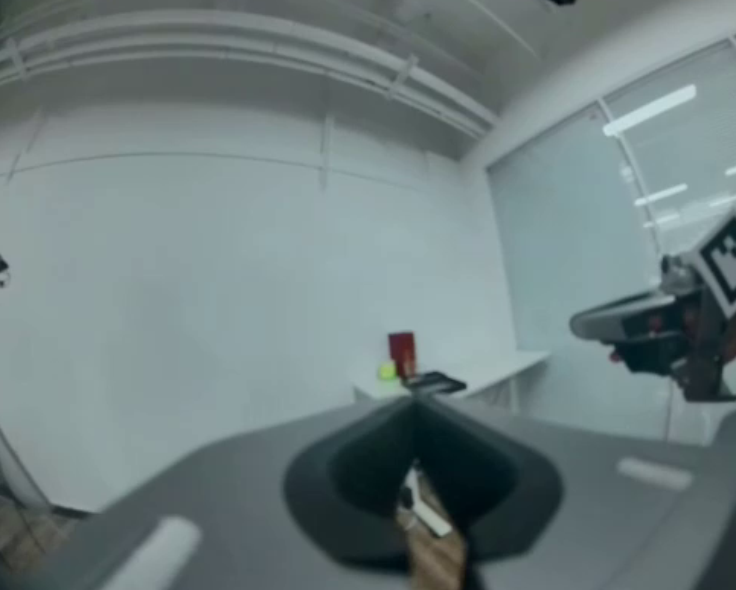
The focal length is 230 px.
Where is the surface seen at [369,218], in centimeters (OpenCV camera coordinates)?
(0.1, -51.5, 151.5)

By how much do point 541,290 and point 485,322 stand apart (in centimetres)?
58.3

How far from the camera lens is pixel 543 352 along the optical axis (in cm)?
126.5

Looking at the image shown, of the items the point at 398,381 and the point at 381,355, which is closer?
the point at 398,381

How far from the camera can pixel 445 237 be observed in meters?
1.761

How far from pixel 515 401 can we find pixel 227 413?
185.6 centimetres

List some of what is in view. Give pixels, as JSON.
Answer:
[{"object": "tray", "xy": [439, 384]}]

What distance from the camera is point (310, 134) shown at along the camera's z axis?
4.665 ft

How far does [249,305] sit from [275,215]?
524 millimetres

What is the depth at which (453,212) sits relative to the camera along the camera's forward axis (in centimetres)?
184.3

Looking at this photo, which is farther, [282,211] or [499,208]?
[499,208]

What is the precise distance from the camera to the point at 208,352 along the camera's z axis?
1.071 metres

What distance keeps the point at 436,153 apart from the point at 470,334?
1.709 meters

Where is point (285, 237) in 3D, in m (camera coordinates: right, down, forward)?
(-0.477, -0.326, 1.294)

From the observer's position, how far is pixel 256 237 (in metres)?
1.233

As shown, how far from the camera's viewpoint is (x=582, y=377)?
104.8cm

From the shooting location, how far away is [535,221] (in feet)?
4.380
